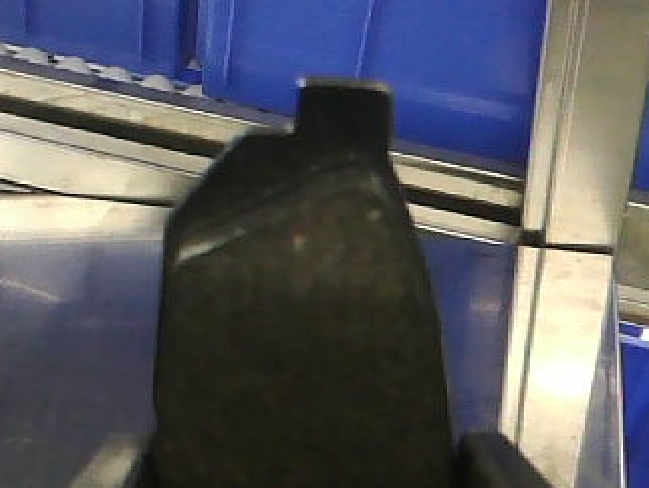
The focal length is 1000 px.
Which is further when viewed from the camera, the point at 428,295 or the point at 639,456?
the point at 639,456

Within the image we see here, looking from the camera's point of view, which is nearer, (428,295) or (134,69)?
(428,295)

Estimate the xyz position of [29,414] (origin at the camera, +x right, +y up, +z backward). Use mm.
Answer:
(-155, -89, -517)

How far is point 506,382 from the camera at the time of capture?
54.8cm

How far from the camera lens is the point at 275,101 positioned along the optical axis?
768mm

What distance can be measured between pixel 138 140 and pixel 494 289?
29.5cm

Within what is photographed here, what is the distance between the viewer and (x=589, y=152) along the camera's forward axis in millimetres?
631

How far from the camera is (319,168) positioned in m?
0.109

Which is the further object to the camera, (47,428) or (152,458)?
(47,428)

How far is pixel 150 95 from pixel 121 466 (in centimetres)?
66.1

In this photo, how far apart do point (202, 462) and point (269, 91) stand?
0.669 meters

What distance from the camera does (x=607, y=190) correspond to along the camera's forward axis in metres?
0.642

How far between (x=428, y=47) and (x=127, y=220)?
0.247m

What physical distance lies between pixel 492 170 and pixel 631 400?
2.390 ft

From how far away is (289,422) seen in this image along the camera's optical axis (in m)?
0.109

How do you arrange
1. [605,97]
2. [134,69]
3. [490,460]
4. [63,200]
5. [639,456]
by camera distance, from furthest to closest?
[639,456] → [134,69] → [63,200] → [605,97] → [490,460]

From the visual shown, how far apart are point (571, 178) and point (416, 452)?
1.824 ft

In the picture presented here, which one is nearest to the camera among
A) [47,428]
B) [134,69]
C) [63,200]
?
[47,428]

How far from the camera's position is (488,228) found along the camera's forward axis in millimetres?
695

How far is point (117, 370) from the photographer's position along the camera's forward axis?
0.550m

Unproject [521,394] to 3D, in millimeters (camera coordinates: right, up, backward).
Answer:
(106, -81, -538)

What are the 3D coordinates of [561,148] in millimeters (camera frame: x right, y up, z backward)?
(149, 60, -634)

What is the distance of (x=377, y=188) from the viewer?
109mm
